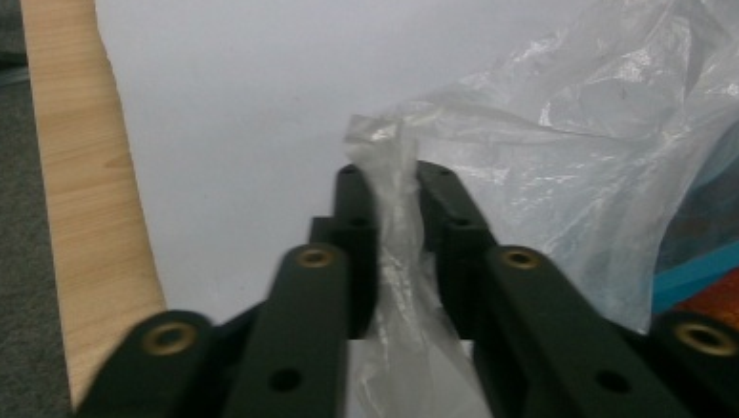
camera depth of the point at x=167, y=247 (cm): 17
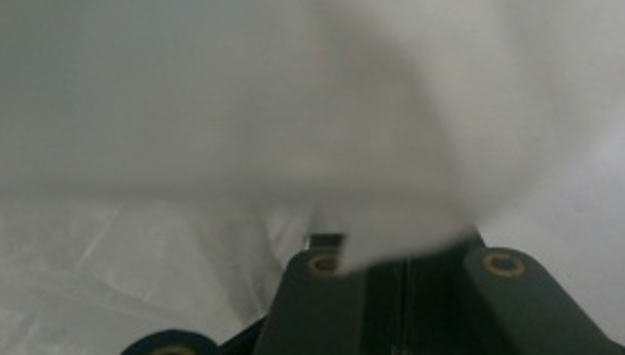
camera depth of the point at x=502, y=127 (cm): 10
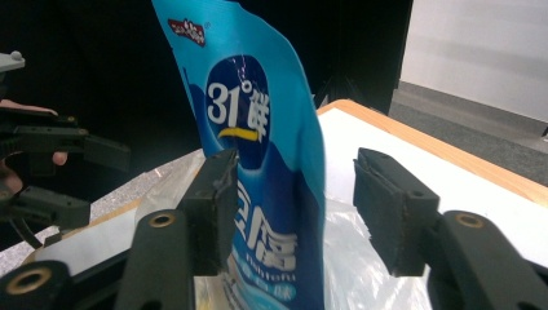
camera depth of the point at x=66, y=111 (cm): 96
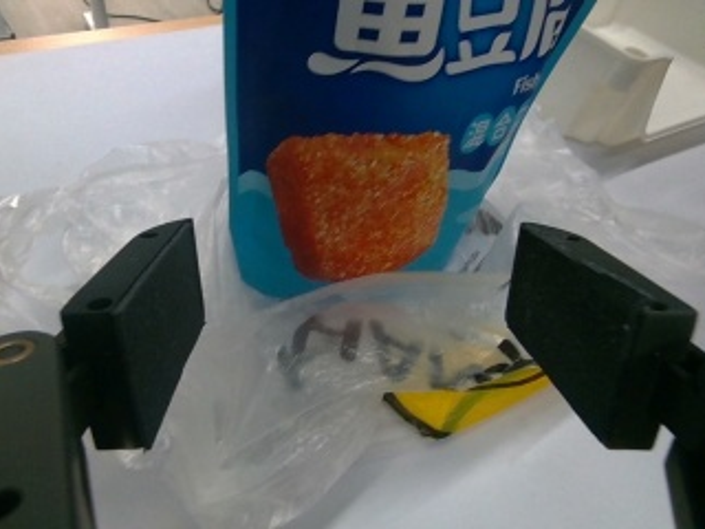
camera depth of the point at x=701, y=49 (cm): 52
